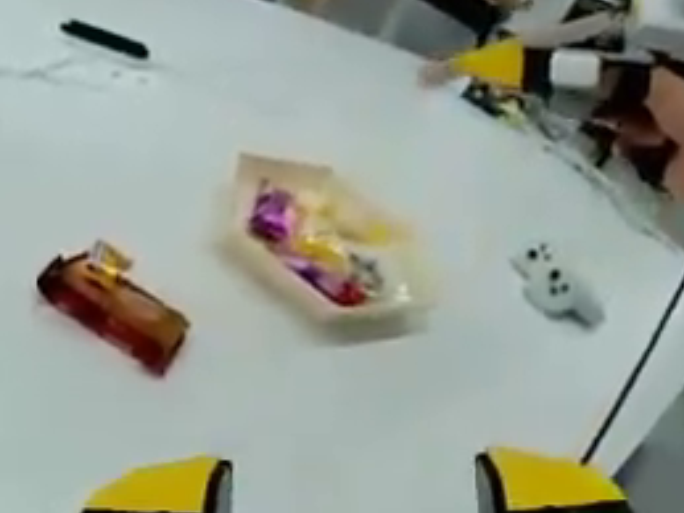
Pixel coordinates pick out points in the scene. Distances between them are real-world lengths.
* **Distance (the spot at column 505, row 413, the spot at column 584, row 194):** 40.5in.
* **the spot at column 170, row 485-the spot at column 505, row 413 closer to camera:** The spot at column 170, row 485.
* **nearer to lens (the spot at column 434, row 360 / the spot at column 547, row 278):** The spot at column 434, row 360.
* **the spot at column 584, row 194 depth (from camera):** 52.3in.
